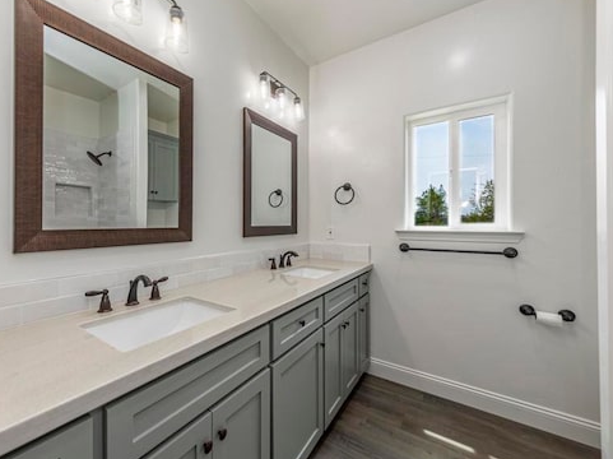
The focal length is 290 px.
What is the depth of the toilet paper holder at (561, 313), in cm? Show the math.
Edges: (519, 310), (575, 317)
Actual size ~ 33.0 cm
Size in pixels = sqrt((575 - 519)**2 + (317 - 310)**2) = 56 px
Depth = focal length * actual size / size in pixels = 290 * 33.0 / 56 = 170.9 cm
